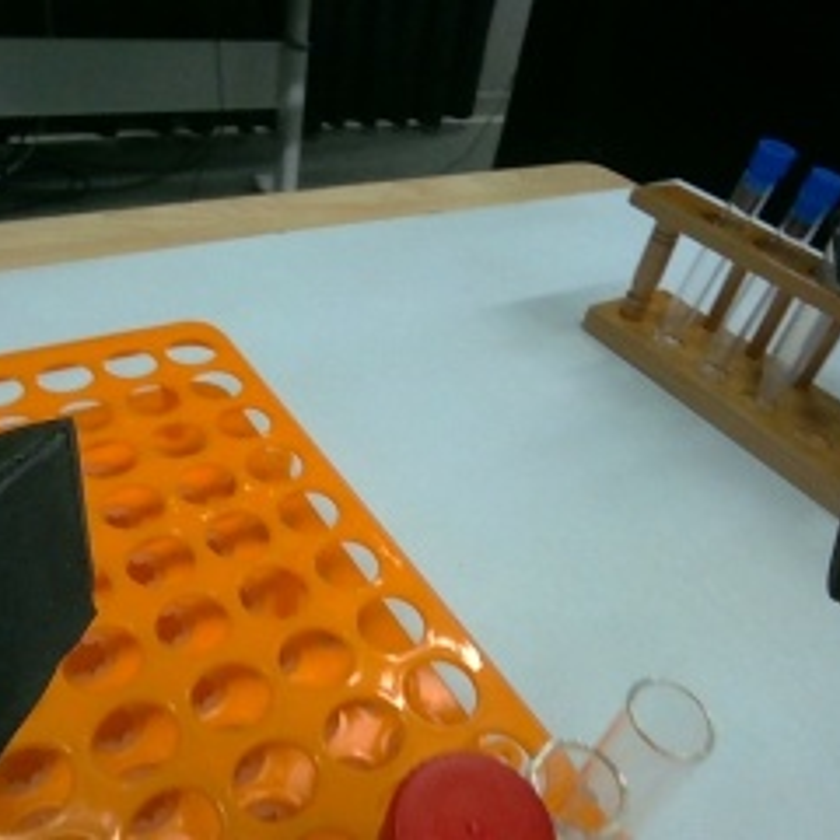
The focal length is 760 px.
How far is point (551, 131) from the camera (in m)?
1.519
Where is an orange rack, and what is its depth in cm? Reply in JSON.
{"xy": [278, 673], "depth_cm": 18.2}
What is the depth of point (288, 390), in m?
0.349
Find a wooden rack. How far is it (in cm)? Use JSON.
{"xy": [799, 428], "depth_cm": 36.6}
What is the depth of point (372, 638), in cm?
19.7
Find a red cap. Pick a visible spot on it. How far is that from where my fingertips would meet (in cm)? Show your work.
Where the fingertips would meet: at (453, 471), depth ≈ 11.4 cm
Red cap: at (463, 799), depth ≈ 9.1 cm
Forward = object depth - fingertip depth = 9.1 - 11.4 = -2.3 cm
Right of the fingertips ≈ -0.1 cm
Down from the fingertips ≈ 3.8 cm
Total distance = sqrt(forward^2 + right^2 + down^2) = sqrt((-2.3)^2 + (-0.1)^2 + 3.8^2) = 4.4 cm
